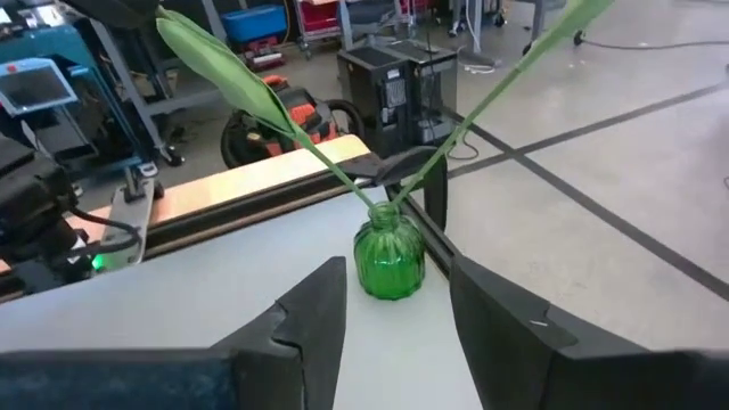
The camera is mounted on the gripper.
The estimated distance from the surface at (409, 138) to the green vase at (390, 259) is 1.9m.
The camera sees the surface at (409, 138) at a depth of 2.1m.
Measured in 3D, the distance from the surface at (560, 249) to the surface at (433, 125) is 1.0m.
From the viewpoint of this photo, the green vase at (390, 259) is 0.3m away.
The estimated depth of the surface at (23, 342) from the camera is 0.3m.
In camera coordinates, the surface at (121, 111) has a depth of 2.1m.
